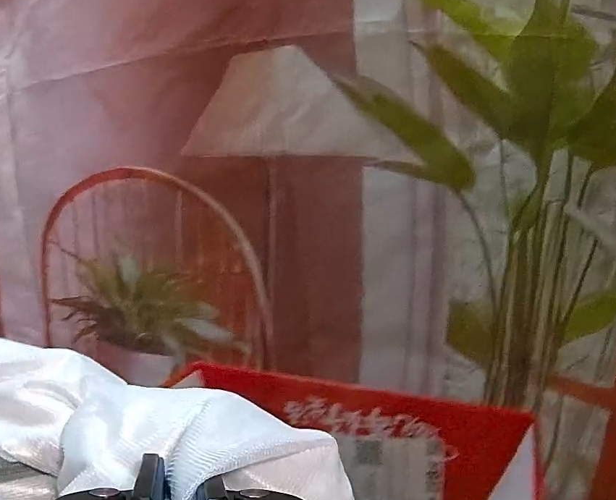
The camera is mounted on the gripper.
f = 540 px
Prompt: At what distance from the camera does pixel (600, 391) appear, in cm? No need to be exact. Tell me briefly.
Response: The estimated depth of pixel (600, 391) from the camera is 50 centimetres.

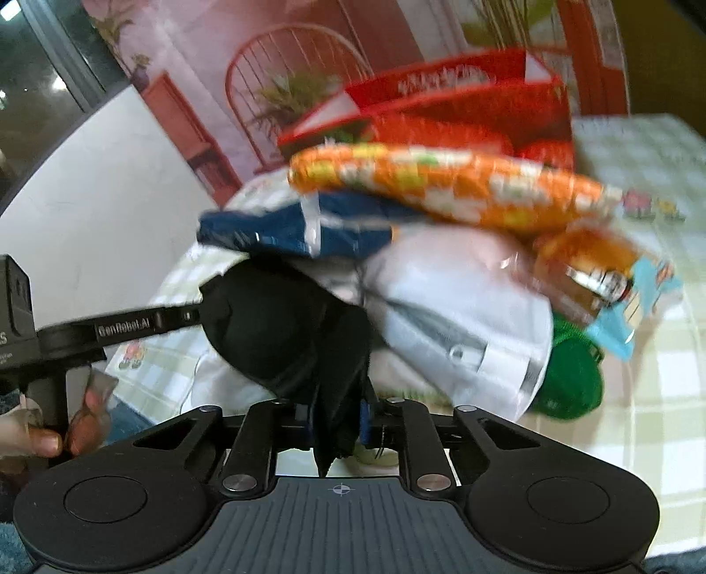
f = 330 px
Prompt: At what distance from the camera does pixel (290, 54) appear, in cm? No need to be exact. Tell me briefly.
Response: The estimated depth of pixel (290, 54) from the camera is 58 centimetres.

